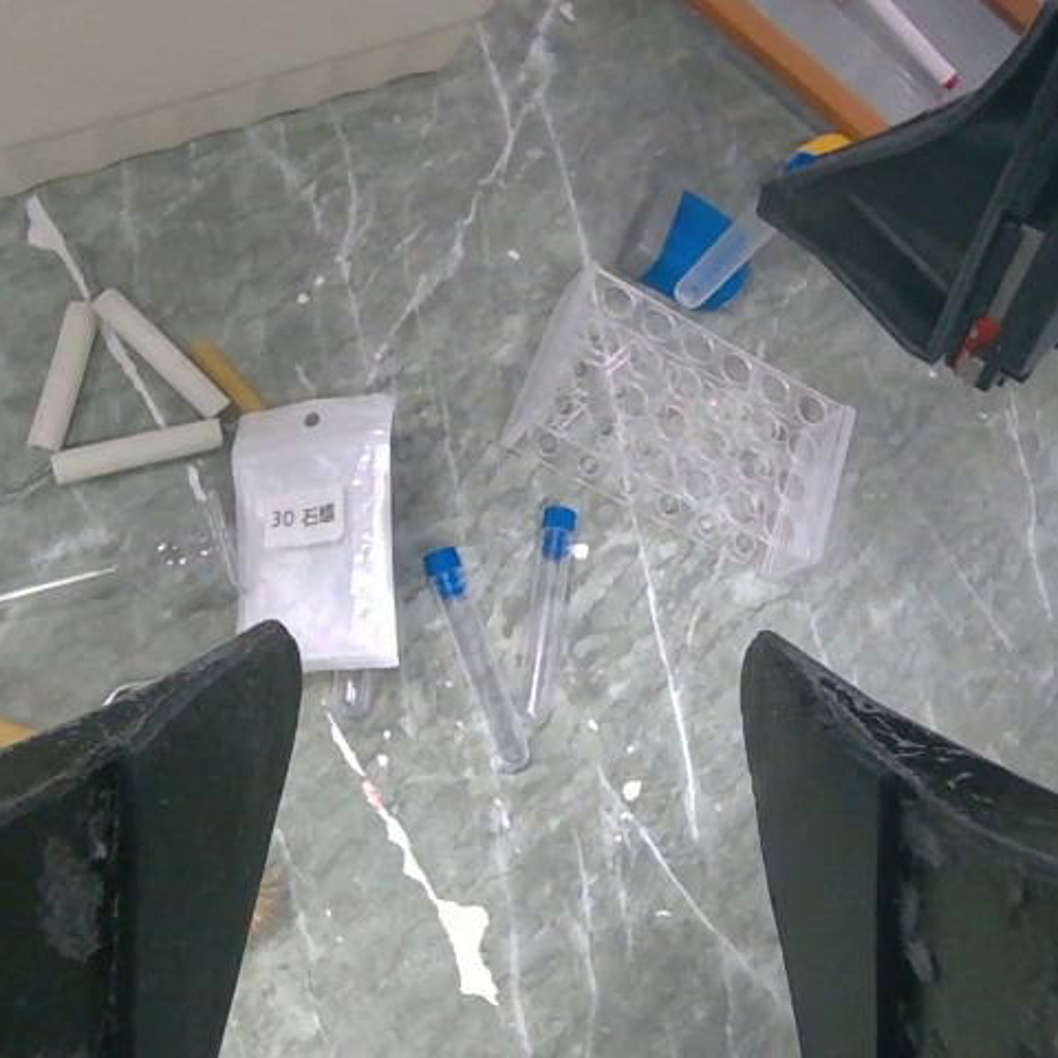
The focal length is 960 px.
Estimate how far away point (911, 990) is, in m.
0.079
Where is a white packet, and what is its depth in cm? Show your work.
Pixel: (309, 446)
Edges: (312, 401), (317, 672)
Size in the image = sqrt((317 - 312)^2 + (672 - 401)^2) = 271 px
Real size: about 9.5 cm
Distance = focal length * real size / size in the image = 960 * 9.5 / 271 = 33.7 cm
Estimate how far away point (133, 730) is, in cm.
9.8
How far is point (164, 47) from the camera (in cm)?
29.6
